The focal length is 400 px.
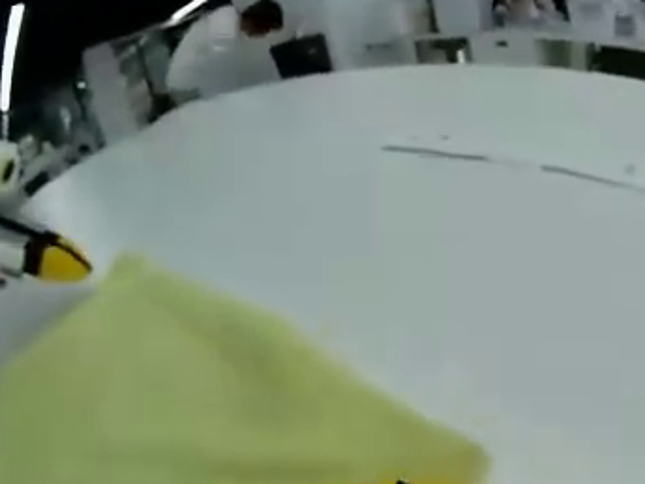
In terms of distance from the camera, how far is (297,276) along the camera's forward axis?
26.4 centimetres

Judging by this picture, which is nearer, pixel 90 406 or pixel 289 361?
pixel 289 361

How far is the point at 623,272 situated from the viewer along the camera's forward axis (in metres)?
0.180

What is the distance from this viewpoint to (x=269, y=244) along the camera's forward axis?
0.314 meters

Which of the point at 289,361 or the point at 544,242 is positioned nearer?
the point at 289,361

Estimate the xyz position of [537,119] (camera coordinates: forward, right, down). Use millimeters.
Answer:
(435, 260, -166)

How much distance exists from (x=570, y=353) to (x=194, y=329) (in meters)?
0.212

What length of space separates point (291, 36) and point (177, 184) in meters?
2.729

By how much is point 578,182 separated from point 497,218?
9.6cm

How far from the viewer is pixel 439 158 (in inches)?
14.96

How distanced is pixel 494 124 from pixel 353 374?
0.387 meters

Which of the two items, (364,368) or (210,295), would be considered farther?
(210,295)

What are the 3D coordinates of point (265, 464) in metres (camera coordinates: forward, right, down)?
(0.143, -0.027, 0.088)

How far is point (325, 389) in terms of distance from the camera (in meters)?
0.167

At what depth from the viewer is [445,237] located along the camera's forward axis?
0.841 ft

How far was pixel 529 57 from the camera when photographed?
72.50 inches

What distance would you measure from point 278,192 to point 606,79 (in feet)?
2.307

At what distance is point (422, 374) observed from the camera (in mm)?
167

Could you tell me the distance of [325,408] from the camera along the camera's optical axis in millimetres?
158

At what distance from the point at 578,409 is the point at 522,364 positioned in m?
0.035

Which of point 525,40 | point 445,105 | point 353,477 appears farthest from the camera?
point 525,40

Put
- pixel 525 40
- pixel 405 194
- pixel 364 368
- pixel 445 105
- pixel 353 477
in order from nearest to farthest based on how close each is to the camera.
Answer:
pixel 353 477 → pixel 364 368 → pixel 405 194 → pixel 445 105 → pixel 525 40

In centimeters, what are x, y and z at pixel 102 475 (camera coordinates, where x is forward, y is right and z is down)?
(16.2, -12.5, 11.3)
